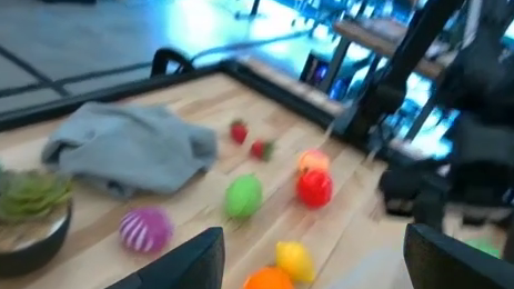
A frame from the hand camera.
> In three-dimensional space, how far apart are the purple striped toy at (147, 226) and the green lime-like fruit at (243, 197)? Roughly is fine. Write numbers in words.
one hundred thirty-five millimetres
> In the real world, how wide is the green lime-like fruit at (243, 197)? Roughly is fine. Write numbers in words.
forty-nine millimetres
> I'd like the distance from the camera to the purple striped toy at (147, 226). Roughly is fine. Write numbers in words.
three hundred eighty-four millimetres
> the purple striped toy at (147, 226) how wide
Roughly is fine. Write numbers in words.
fifty-four millimetres
